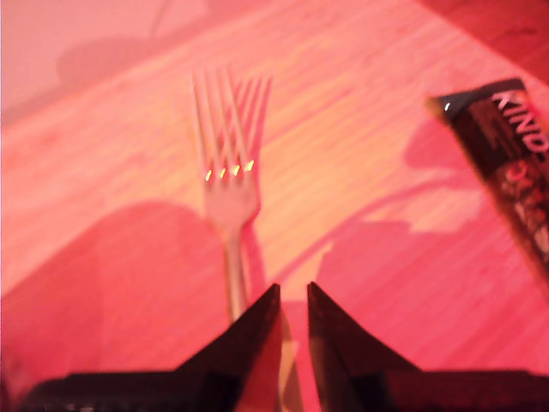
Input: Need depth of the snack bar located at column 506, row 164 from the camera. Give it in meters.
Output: 0.177
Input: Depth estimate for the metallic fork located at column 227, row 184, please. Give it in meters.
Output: 0.188
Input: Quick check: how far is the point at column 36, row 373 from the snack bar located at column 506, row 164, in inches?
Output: 8.5
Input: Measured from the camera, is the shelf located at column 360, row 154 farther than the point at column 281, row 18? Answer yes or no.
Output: No
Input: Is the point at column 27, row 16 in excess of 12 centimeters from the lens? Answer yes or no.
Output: Yes
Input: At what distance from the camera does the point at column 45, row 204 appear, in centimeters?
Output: 18.7
